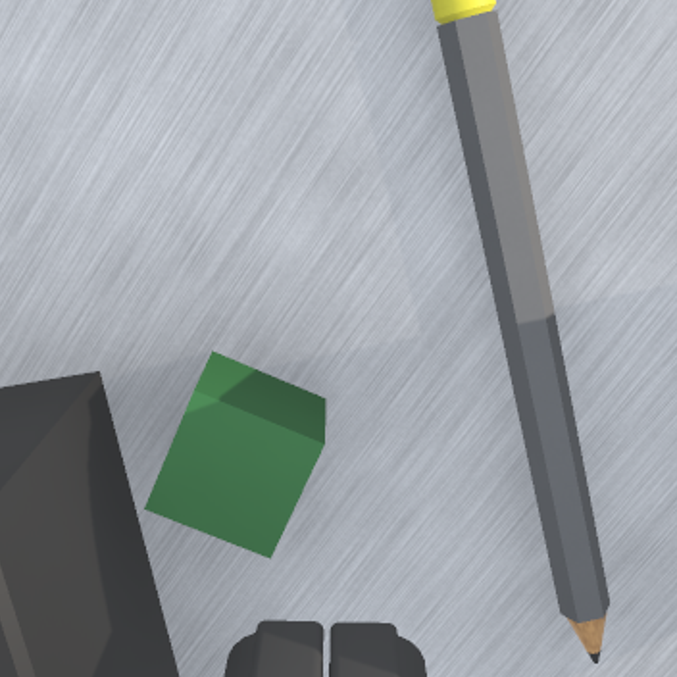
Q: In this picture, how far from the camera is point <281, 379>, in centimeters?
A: I'd say 17 centimeters.
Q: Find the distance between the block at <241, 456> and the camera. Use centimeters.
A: 15 centimeters, roughly.
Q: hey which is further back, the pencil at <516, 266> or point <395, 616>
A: Point <395, 616>, it's more distant.
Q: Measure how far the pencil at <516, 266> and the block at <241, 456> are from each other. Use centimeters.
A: I'd say 6 centimeters.
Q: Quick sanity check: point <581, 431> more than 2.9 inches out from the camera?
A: Yep
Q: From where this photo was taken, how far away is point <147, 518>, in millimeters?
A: It's roughly 177 millimeters from the lens.
